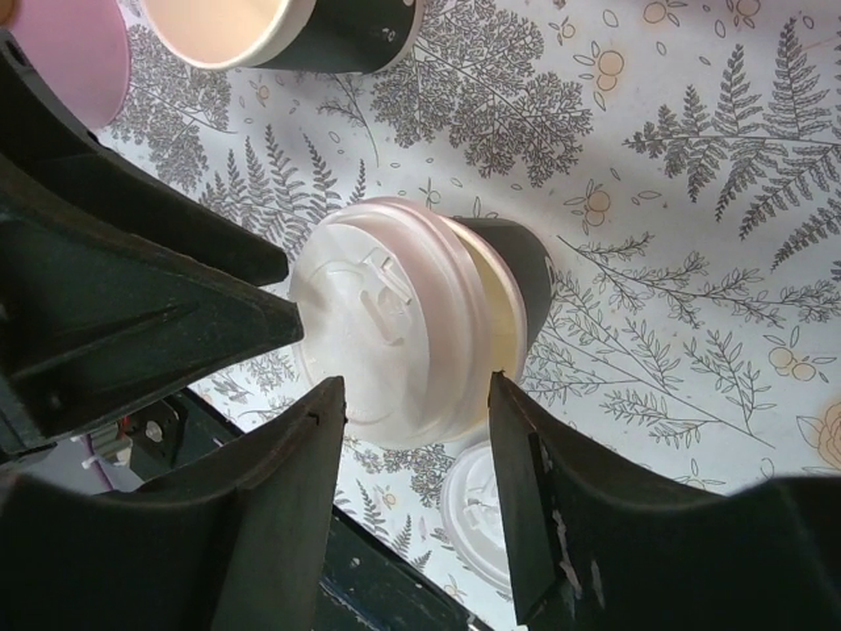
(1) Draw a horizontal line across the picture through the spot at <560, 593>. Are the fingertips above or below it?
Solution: The fingertips appear above the spot at <560, 593> in the picture.
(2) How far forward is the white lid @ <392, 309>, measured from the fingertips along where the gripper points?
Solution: Around 1.0 in forward.
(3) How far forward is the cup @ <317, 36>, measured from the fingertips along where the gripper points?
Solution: Around 5.1 in forward.
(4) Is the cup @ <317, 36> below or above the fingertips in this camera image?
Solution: The cup @ <317, 36> appears above the fingertips in the camera image.
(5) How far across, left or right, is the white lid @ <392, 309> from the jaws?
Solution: Looks like 0.3 in left.
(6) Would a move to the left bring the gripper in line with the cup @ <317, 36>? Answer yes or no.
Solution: Yes
